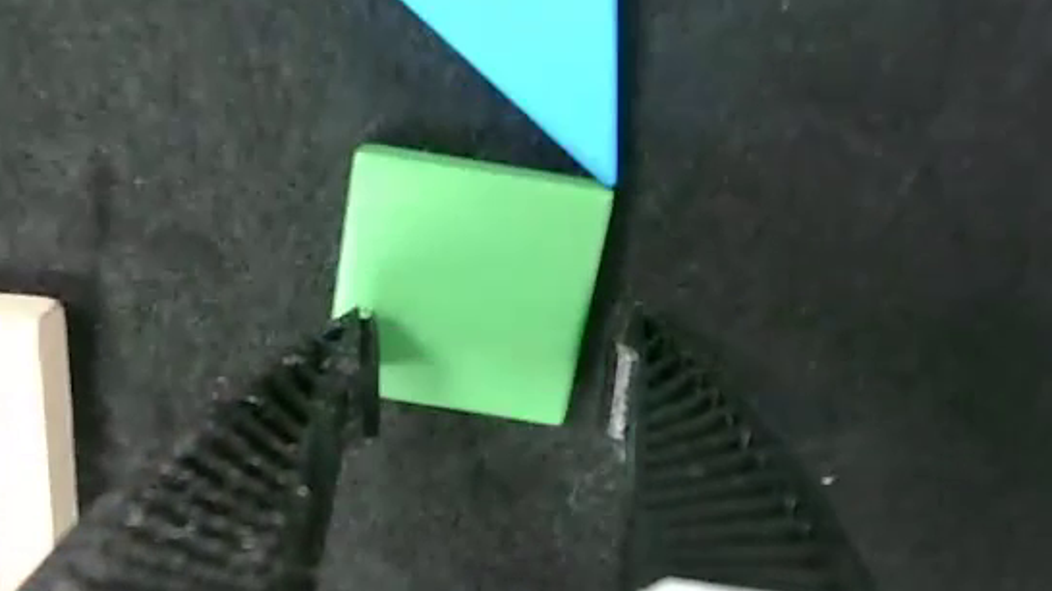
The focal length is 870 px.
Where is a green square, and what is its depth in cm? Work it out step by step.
Position in the image: (470, 255)
Opposite edges: (341, 265), (587, 304)
Span in pixels = √((587 - 341)² + (304 - 265)²) = 249 px
Physical span ≈ 3.4 cm
Depth = focal length · physical span / span in pixels = 870 · 3.4 / 249 = 11.9 cm
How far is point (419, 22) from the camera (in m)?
0.12
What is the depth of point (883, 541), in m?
0.14
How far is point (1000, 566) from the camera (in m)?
0.14
